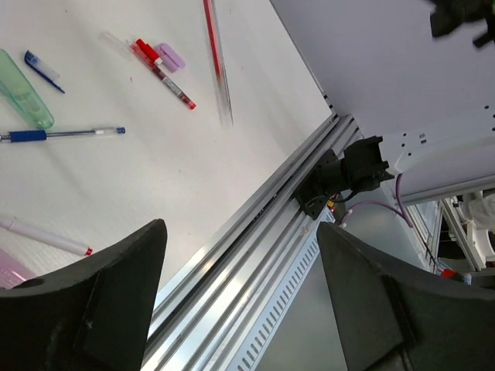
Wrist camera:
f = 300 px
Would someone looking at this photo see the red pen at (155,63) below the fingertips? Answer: no
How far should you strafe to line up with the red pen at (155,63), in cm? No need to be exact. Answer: 13 cm to the left
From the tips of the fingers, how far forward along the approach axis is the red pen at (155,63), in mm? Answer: 318 mm
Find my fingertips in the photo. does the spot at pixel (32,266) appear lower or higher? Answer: lower
